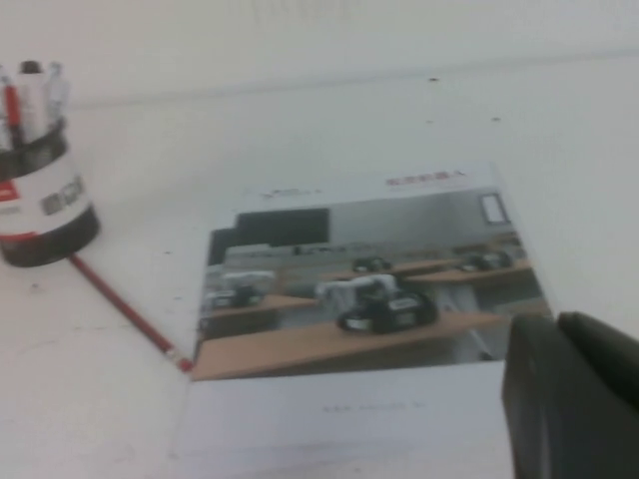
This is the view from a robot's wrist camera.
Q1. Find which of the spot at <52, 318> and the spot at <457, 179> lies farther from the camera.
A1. the spot at <457, 179>

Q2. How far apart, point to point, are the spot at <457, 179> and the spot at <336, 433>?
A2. 11.1 inches

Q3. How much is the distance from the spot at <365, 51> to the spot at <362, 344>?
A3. 20.0 inches

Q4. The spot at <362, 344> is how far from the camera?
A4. 14.5 inches

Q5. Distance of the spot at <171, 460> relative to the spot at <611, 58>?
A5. 25.6 inches

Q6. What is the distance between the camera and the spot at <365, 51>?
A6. 30.4 inches

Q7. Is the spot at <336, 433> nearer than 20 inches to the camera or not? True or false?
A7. true

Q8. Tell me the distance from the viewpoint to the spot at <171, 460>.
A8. 12.6 inches

